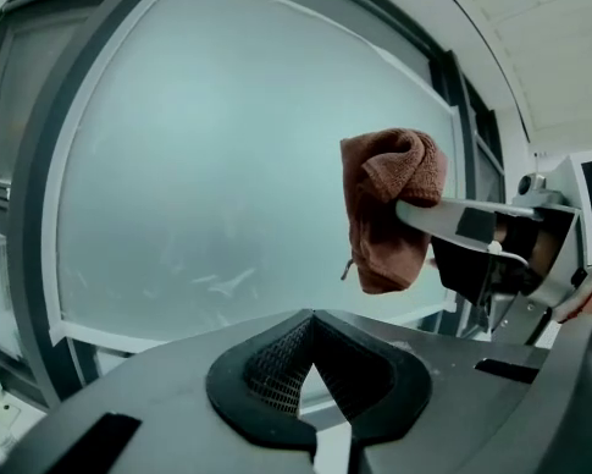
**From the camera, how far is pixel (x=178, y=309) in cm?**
about 41.2 centimeters

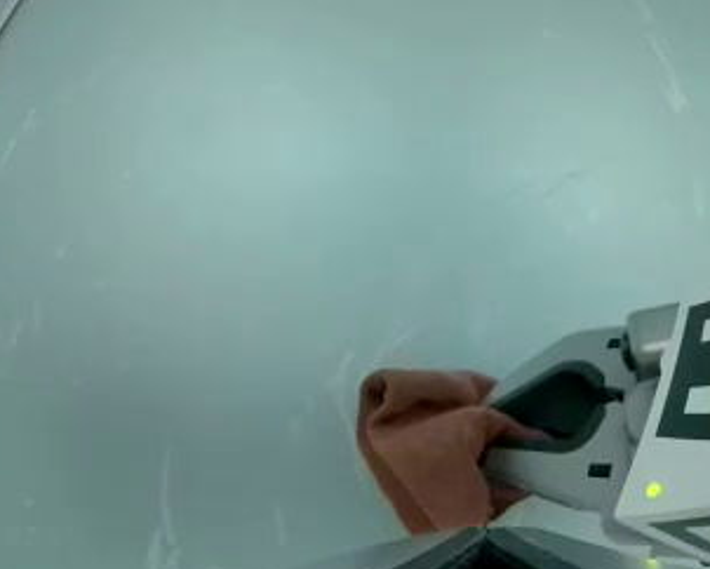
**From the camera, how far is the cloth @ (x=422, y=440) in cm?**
about 15.7 centimeters

